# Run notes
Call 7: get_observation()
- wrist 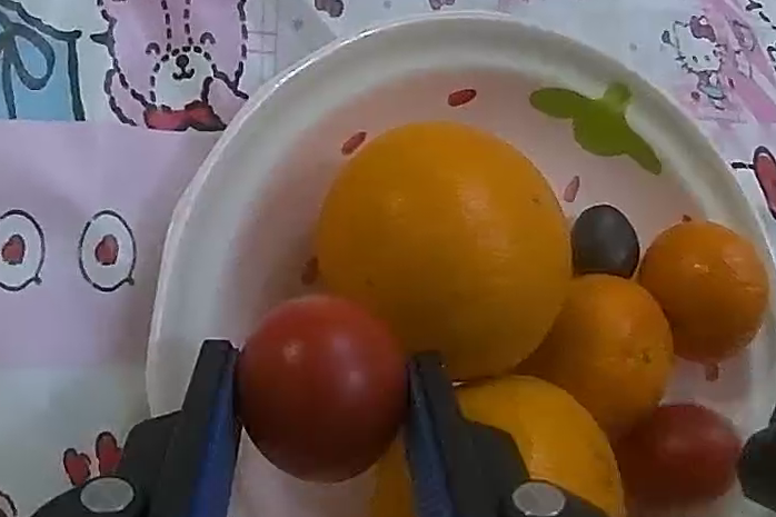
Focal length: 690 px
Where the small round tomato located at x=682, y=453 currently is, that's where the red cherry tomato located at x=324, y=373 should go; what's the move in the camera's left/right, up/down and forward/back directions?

0.099m right, 0.043m down, 0.055m forward

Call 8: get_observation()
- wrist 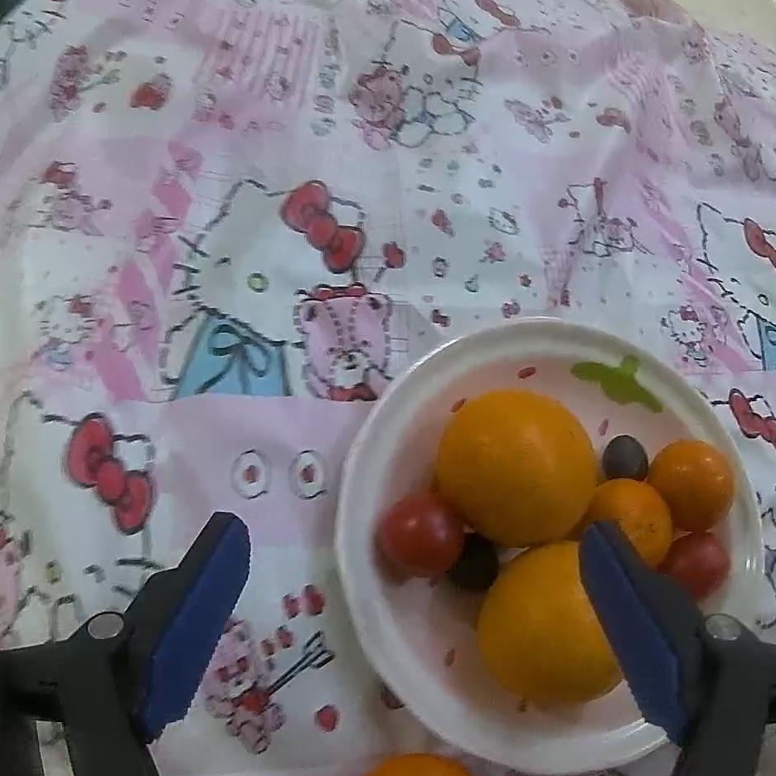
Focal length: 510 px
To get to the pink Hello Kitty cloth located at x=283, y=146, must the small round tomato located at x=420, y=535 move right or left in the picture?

Left

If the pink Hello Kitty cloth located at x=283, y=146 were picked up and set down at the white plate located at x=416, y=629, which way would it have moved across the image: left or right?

Right

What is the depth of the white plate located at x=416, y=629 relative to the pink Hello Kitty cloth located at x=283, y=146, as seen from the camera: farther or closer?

Closer

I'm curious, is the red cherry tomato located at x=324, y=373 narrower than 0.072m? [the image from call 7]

Yes

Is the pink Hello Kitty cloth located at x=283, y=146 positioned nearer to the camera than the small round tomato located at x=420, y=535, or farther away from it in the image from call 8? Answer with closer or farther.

Farther

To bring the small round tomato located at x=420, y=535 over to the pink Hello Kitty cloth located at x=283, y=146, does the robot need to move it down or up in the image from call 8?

Up

